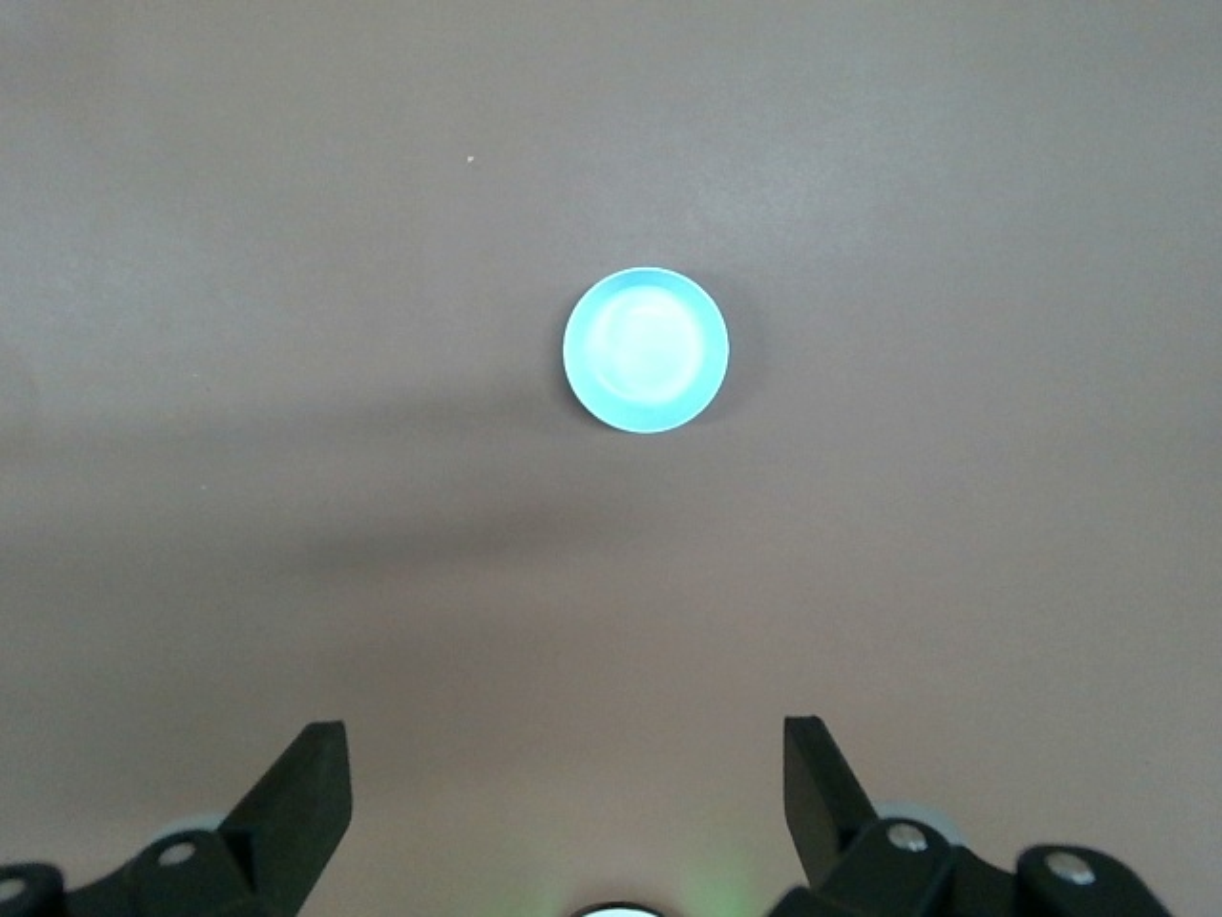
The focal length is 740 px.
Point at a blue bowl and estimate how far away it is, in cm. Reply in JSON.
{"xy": [648, 354], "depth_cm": 56.7}
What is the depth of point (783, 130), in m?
0.538
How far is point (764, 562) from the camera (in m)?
0.613
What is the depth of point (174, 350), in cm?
58.2
